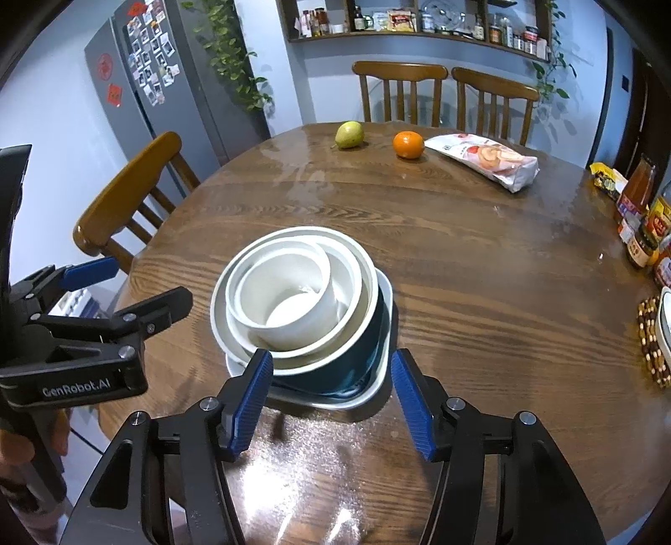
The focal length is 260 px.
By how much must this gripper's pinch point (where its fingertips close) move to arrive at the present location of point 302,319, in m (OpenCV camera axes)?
(-0.021, -0.016, 0.038)

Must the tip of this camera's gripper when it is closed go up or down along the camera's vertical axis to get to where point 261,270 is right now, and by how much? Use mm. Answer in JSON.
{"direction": "up", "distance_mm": 51}

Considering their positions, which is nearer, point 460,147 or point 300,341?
point 300,341

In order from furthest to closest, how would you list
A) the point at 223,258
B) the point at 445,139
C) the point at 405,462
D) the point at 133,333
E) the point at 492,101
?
the point at 492,101, the point at 445,139, the point at 223,258, the point at 405,462, the point at 133,333

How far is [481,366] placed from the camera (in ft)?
0.68

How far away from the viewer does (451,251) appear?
295 millimetres

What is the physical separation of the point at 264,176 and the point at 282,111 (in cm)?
106.6

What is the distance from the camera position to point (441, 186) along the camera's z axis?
0.38 metres

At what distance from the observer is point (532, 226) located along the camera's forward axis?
0.996 feet

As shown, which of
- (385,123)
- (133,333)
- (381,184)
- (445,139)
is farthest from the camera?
(385,123)

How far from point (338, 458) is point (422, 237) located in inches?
10.61

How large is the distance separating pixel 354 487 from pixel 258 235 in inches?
13.02

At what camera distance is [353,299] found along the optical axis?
18.4cm

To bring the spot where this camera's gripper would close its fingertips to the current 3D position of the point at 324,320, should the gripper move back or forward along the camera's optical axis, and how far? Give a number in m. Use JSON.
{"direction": "forward", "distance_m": 0.052}

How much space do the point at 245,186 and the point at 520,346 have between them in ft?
1.67

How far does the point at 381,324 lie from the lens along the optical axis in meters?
0.22

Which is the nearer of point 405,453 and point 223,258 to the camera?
point 405,453

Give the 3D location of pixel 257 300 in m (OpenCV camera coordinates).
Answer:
(-0.067, 0.011, 0.223)

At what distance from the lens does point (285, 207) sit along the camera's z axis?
0.39 m

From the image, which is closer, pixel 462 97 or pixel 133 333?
pixel 133 333

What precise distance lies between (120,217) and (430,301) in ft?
1.93

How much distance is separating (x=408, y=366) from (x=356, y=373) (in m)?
0.09

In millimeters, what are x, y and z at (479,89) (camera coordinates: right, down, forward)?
(666, -901, 776)

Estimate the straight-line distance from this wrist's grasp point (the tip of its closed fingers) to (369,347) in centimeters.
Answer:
7.7

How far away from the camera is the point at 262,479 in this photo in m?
0.17

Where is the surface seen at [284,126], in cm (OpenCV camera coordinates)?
(-28.7, -93.8, 128.3)

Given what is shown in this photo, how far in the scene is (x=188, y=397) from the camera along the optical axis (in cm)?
22.5
